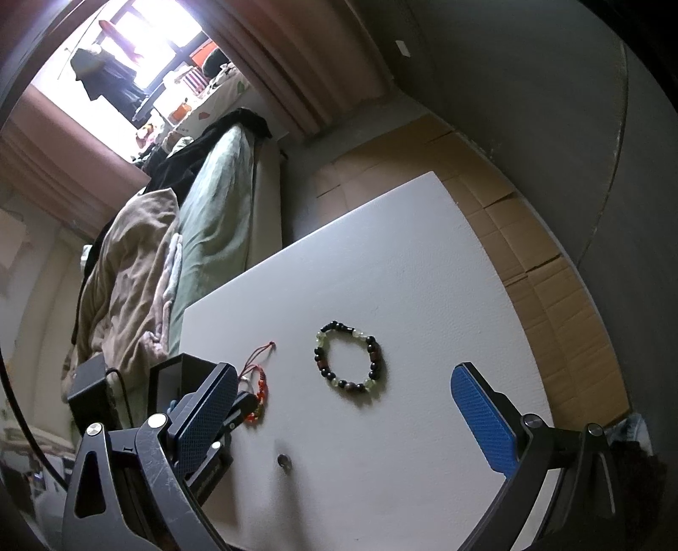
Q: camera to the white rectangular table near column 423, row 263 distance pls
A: 21.4 cm from the camera.
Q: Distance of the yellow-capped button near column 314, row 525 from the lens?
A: I don't see a yellow-capped button.
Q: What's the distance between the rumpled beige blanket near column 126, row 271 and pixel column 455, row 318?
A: Roughly 70.8 cm in a straight line.
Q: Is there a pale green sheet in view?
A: yes
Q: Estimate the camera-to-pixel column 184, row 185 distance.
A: Pixel column 184, row 185 sits about 77.8 cm away.
